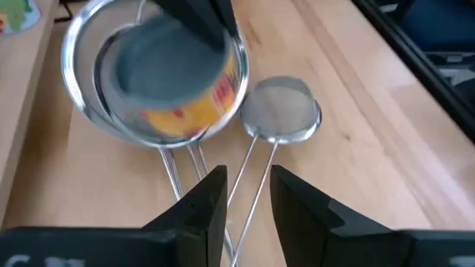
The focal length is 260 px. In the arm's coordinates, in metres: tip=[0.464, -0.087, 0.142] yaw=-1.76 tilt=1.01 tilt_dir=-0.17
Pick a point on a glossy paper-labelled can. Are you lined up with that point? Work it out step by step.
Glossy paper-labelled can: at (183, 120)
Spot straight below the gripper: (240, 252)
Offset right in the picture ≈ -0.032 m
Offset up in the picture ≈ 0.036 m
Picture right, in the arm's axes = (cos(yaw), sin(yaw)) = (cos(-1.76), sin(-1.76)) = (-0.188, -0.982)
Picture up, in the arm's axes = (-sin(yaw), cos(yaw)) = (0.982, -0.188)
Move = offset right × picture right + offset up × picture up = -0.032 × (-0.188, -0.982) + 0.036 × (0.982, -0.188) = (0.041, 0.025) m
Target = tip + move = (0.464, -0.087) + (0.041, 0.025) = (0.505, -0.062) m
Distance to move = √(0.041² + 0.025²) = 0.048 m
Lined up (within 0.02 m)? 0.048 ≥ 0.02, so no
